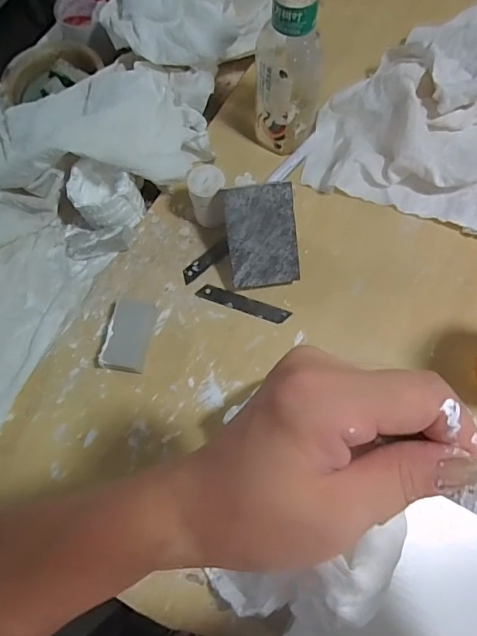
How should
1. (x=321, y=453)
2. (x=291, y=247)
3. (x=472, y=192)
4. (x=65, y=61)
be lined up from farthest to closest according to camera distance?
(x=65, y=61)
(x=472, y=192)
(x=291, y=247)
(x=321, y=453)

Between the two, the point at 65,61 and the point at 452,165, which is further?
the point at 65,61

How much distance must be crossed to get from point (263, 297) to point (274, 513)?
33.7 cm

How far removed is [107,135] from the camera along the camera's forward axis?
463 millimetres

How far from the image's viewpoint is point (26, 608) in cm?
21.5

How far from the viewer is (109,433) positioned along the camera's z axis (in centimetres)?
44.1

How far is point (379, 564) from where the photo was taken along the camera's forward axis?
271 millimetres

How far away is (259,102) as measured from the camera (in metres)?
0.49

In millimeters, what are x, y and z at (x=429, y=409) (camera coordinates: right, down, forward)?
(63, 30, 151)

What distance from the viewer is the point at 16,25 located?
147.6cm

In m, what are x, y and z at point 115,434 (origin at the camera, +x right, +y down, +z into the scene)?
(-0.117, 0.110, 0.440)

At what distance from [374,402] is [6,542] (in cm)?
19.1

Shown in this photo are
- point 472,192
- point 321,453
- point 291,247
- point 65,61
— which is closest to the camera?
point 321,453

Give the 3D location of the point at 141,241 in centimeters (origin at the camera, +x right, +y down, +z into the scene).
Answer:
(-10.7, -8.5, 50.7)

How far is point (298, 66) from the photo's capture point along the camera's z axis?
1.404 feet

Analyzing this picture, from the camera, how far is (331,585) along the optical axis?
260mm

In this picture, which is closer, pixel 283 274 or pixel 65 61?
pixel 283 274

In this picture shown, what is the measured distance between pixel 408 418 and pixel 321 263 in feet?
1.15

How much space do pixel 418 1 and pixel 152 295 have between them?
554 millimetres

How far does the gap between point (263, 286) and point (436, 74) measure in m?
0.29

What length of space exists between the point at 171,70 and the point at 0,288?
0.32 meters

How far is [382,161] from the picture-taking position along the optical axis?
19.72 inches

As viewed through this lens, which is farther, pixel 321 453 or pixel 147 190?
pixel 147 190
